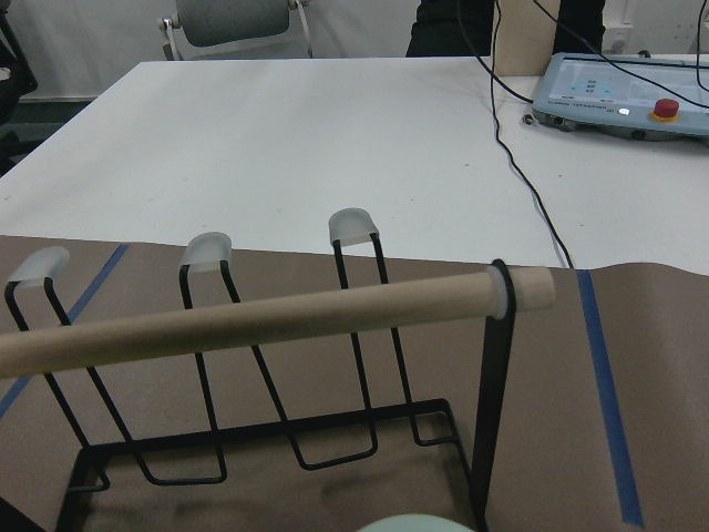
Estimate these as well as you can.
Input: Can you tell how much farther the camera is from the spot at 423,142 than from the spot at 473,420?
Output: Roughly 18 inches.
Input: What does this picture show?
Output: A black wire rack with pale-tipped loops and a wooden rod across it sits on brown paper marked with blue tape, with a white table and a control box with a red button behind it.
Input: how much deeper in the frame is the spot at 238,37 than the wooden dowel seen at 278,321
Output: Roughly 73 inches.
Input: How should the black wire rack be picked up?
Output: Grip it by a sturdy part of its frame and lift it evenly so it doesn't tip.
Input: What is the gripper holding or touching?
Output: Nothing that can be seen; no gripper fingers are in view.
